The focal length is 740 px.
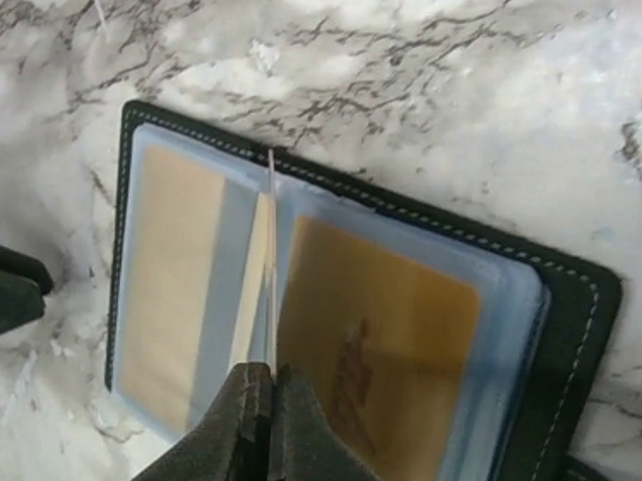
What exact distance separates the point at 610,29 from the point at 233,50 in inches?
4.03

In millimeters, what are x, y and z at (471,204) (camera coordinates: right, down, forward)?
(33, -8, 163)

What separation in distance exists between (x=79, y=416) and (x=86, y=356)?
0.028m

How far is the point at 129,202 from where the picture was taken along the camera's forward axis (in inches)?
9.13

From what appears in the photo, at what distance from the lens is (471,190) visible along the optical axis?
0.163 metres

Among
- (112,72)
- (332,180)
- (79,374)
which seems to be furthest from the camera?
(79,374)

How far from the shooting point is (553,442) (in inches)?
5.95

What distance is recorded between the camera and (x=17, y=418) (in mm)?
325

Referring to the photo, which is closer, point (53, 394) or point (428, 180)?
point (428, 180)

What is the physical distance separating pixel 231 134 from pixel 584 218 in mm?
101

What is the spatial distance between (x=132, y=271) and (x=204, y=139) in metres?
0.051

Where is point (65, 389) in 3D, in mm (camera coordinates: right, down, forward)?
(-103, 60, 293)

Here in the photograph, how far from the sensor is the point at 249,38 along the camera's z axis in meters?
0.202

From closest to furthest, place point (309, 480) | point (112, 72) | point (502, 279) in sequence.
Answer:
point (309, 480), point (502, 279), point (112, 72)

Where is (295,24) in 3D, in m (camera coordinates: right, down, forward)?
(-0.007, -0.054, 0.191)

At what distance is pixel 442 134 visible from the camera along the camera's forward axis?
0.166m

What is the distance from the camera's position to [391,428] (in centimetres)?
17.0

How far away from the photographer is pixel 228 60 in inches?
8.20

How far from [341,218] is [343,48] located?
0.135 feet

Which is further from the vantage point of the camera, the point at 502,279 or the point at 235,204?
the point at 235,204

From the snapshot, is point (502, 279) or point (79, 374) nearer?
point (502, 279)

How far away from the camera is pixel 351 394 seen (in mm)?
176

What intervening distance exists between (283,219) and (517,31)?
0.071 meters
